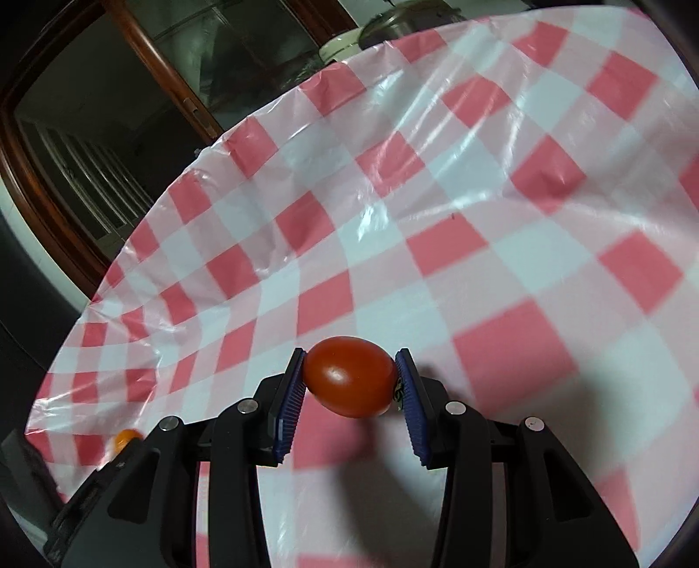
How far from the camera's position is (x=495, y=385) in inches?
4.54

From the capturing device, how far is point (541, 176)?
16.1 centimetres

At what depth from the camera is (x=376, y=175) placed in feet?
0.843

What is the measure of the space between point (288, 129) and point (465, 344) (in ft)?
0.833

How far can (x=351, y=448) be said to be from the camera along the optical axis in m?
0.131

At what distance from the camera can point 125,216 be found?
1464mm

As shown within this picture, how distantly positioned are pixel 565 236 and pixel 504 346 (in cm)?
9.7

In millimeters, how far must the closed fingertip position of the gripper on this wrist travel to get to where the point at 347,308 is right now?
87

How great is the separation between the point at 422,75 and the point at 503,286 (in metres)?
0.226

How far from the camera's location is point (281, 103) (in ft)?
0.732

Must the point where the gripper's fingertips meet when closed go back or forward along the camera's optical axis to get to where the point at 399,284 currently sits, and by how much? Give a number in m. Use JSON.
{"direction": "forward", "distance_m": 0.071}

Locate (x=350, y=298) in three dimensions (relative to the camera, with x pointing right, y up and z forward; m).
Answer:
(-0.001, -0.007, 0.219)

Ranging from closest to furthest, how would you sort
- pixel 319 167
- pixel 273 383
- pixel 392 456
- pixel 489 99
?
pixel 273 383
pixel 392 456
pixel 489 99
pixel 319 167

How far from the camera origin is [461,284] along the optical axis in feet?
0.555

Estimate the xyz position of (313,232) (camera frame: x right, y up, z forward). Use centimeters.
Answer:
(-4.1, 6.4, 29.2)

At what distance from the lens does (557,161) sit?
0.143 meters

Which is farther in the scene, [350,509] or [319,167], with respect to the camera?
[319,167]

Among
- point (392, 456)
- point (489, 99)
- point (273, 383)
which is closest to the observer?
point (273, 383)

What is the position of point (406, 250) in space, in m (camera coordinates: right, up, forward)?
(0.047, 0.033, 0.222)

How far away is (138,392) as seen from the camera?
29.5 cm

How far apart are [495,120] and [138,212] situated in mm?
2747

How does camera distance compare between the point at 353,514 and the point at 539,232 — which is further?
the point at 539,232

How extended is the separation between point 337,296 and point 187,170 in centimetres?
23.6

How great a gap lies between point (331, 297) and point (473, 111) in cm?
22.2

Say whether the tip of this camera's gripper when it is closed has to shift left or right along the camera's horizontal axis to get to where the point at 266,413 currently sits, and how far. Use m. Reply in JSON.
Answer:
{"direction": "left", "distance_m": 0.029}

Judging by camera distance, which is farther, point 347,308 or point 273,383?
point 347,308

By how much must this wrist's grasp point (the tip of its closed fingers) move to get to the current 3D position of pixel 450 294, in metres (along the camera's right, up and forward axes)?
(0.064, 0.033, 0.040)
